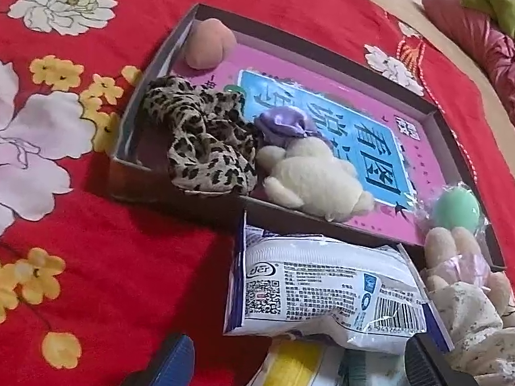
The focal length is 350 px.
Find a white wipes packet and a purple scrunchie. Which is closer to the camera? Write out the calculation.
White wipes packet: at (360, 297), depth: about 14.7 cm
Purple scrunchie: at (281, 125), depth: about 21.2 cm
Depths: 14.7 < 21.2
Closer: white wipes packet
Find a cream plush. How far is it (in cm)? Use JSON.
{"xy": [307, 179], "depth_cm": 18.3}
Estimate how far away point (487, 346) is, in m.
0.143
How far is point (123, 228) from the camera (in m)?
0.156
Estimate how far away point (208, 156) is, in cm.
15.7
